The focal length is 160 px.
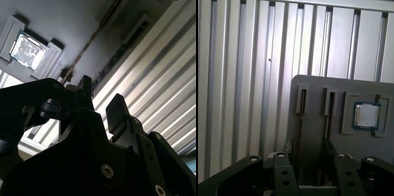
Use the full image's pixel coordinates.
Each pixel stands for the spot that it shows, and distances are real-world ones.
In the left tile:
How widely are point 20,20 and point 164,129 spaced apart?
26.2 centimetres

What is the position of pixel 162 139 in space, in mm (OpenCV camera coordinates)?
(44, 29, 111)

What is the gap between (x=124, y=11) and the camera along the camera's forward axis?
0.587 ft

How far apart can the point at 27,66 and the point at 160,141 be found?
0.557 feet

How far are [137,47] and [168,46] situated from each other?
41 millimetres

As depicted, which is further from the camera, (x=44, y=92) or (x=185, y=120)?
(x=185, y=120)

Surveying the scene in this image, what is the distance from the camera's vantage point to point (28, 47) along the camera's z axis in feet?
0.608

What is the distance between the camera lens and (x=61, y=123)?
107 millimetres

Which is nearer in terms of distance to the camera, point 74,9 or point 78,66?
point 74,9

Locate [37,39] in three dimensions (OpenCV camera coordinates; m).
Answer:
(-0.072, -0.070, 0.190)

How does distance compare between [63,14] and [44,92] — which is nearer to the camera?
[44,92]

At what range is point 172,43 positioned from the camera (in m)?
0.207

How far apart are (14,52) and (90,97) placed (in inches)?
5.10

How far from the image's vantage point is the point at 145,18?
16.5cm

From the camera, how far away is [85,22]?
0.599 ft

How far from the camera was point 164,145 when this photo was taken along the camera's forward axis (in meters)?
0.103

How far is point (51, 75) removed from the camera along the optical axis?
0.213m
